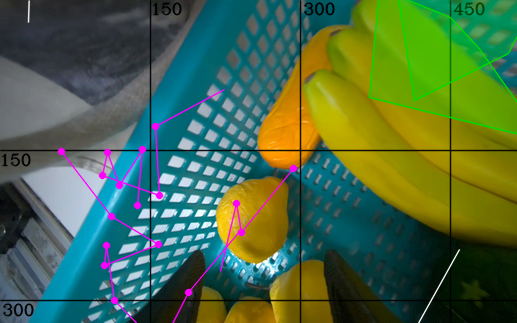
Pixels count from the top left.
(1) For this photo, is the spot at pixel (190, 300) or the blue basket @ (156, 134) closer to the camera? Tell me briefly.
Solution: The nearer one is the spot at pixel (190, 300).
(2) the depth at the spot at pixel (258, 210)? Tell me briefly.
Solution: The depth is 12.6 cm.
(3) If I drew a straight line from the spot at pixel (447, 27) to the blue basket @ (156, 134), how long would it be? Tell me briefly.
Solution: My estimate is 18.6 cm.
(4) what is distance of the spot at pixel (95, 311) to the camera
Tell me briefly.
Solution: 10.4 cm, roughly.
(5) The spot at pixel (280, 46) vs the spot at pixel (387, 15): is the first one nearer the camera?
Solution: no
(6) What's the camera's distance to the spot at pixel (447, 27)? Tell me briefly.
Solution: 11.6 cm from the camera.
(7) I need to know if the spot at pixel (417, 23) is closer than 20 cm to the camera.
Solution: yes
